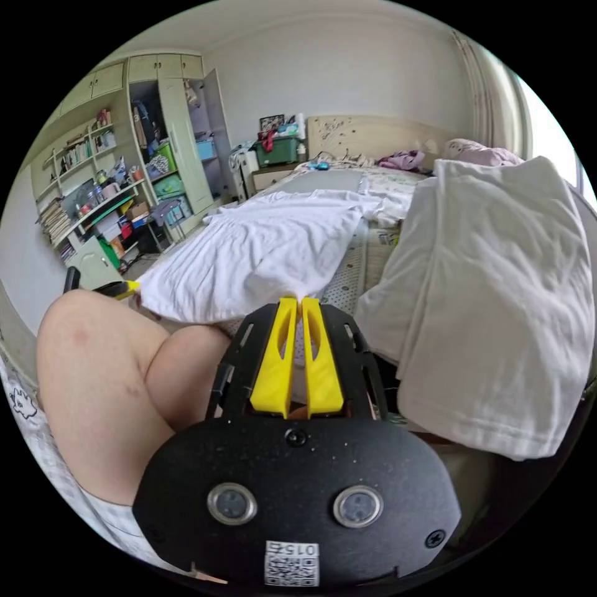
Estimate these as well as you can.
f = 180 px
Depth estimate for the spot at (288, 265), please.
Around 341mm
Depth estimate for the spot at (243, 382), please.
Around 66mm
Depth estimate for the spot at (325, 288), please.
Around 286mm
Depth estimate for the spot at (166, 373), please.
Around 184mm
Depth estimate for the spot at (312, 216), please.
Around 495mm
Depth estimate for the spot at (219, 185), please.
Around 2426mm
